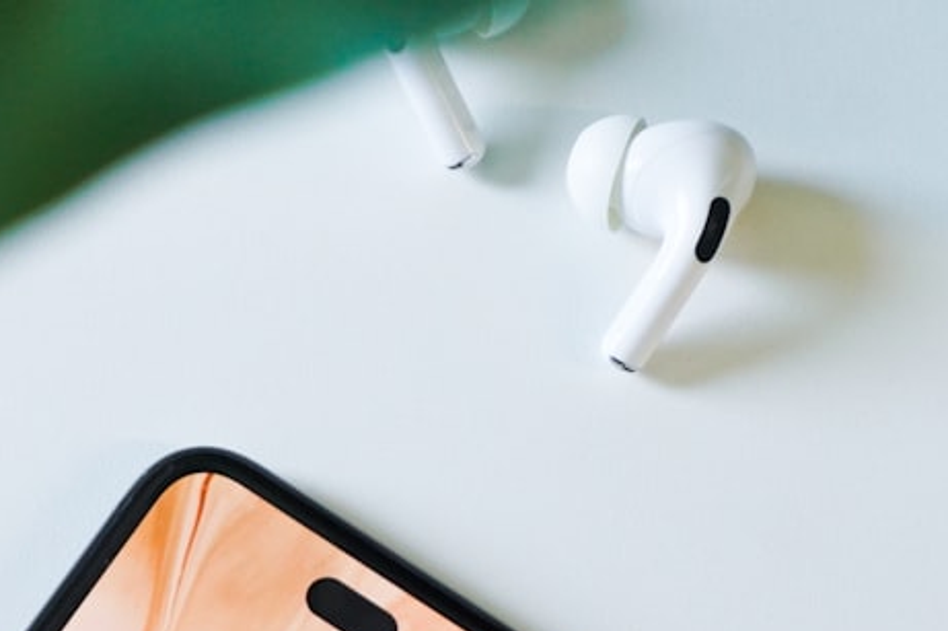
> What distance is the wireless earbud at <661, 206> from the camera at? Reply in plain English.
From the viewpoint of this photo, the wireless earbud at <661, 206> is 339 millimetres away.
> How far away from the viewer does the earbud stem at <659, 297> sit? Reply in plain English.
From the lens, the earbud stem at <659, 297> is about 338 millimetres away.
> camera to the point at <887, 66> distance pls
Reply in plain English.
In camera coordinates, the point at <887, 66> has a depth of 347 millimetres.
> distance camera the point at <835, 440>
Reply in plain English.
The point at <835, 440> is at a depth of 348 millimetres.
